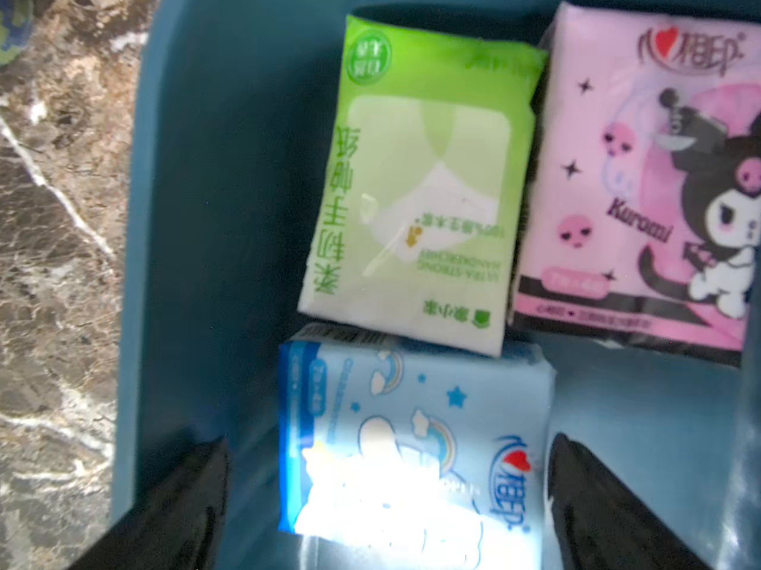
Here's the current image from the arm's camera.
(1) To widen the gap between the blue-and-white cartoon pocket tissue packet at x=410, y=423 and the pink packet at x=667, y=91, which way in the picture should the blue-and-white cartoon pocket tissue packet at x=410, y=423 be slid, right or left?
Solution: left
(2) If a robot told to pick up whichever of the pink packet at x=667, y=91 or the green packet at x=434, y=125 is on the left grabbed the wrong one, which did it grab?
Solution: the pink packet
